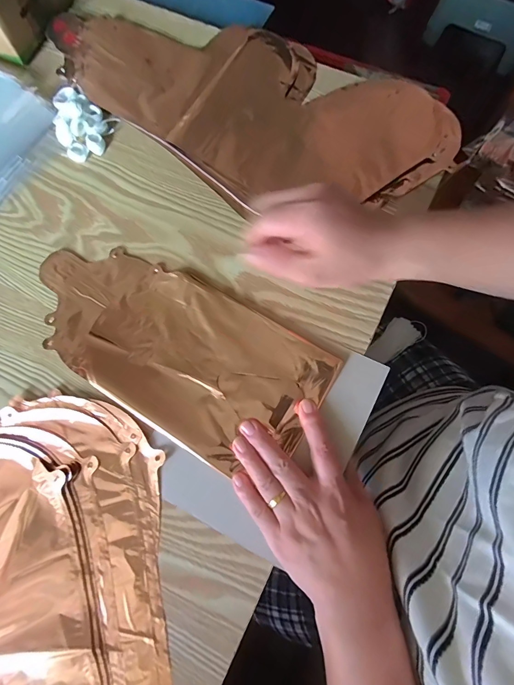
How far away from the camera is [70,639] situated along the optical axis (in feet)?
0.912

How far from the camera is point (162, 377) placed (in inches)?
13.07

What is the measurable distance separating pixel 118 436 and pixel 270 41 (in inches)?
19.31

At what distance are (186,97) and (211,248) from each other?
196mm

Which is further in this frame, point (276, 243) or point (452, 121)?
point (452, 121)

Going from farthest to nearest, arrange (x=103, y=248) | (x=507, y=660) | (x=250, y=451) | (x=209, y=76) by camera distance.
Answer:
(x=209, y=76)
(x=103, y=248)
(x=250, y=451)
(x=507, y=660)

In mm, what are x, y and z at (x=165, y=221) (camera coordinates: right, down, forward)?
(-97, -129, 379)

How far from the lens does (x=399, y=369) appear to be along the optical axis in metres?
0.520

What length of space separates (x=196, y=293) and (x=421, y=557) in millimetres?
291

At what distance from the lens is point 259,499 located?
292 millimetres

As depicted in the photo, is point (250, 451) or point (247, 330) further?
point (247, 330)

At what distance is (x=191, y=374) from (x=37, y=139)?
0.333m

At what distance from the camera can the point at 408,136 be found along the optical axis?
0.398 m

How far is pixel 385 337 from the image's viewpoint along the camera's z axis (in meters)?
0.548

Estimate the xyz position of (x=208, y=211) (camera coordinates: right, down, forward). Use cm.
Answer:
(-5.2, -14.0, 38.1)

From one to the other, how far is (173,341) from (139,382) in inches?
1.90

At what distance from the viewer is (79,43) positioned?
43.4 cm

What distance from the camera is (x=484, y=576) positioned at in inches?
8.40

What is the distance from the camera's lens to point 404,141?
1.310 ft

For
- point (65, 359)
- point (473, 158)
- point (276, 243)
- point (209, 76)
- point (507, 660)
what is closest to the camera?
point (507, 660)

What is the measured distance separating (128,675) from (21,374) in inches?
10.48

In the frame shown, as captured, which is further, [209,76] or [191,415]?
[209,76]

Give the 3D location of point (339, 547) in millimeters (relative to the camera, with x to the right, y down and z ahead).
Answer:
(61, 151, 263)
